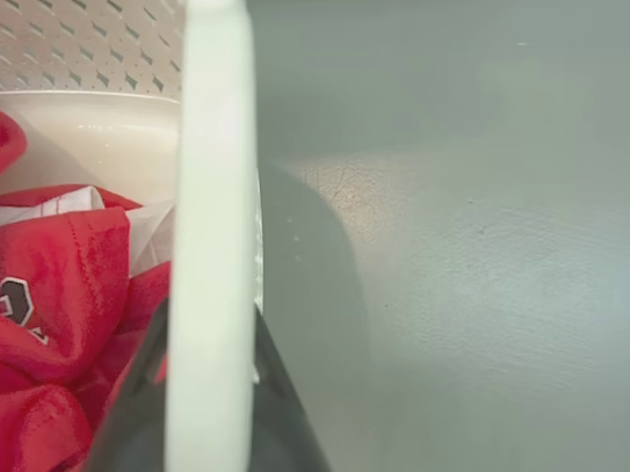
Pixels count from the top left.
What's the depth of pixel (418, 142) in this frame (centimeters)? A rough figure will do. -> 24 centimeters
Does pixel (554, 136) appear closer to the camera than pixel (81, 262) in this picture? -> nope
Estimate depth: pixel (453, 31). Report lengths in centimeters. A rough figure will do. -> 25 centimeters
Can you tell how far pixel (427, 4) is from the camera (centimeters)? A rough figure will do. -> 25 centimeters
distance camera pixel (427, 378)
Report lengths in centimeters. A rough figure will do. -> 22 centimeters
